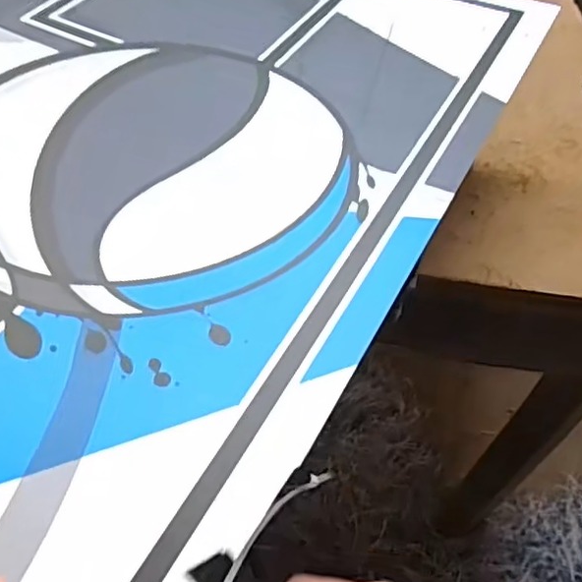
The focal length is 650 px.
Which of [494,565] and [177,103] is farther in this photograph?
[494,565]

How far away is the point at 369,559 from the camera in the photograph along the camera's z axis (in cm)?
100.8

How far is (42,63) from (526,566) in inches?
38.79

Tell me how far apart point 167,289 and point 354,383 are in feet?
3.255

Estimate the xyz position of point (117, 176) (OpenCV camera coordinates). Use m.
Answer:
(-0.098, -0.064, 0.377)

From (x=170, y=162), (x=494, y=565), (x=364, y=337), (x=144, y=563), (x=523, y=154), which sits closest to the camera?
(x=144, y=563)

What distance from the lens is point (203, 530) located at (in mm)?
237

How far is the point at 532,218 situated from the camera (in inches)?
22.17

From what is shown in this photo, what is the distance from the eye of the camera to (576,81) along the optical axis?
697 mm

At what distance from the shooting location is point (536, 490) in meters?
1.189

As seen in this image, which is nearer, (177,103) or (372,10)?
(177,103)

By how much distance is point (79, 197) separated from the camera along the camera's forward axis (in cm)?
36.7

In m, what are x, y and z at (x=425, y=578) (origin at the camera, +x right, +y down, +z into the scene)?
(0.217, 0.465, 1.004)

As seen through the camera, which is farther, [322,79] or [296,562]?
[296,562]

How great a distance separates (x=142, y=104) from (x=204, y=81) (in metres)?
0.050

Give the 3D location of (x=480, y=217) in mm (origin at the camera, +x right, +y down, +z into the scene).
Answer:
(164, -62, 560)

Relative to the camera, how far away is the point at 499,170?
61.2cm

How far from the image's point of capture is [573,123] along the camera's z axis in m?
0.654

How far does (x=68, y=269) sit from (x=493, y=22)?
0.391 meters

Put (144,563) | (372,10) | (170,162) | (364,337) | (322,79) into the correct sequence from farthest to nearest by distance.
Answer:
(372,10) → (322,79) → (170,162) → (364,337) → (144,563)

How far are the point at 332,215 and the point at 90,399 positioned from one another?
164 millimetres

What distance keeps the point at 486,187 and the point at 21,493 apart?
47.6cm

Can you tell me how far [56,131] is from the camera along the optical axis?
40.5cm
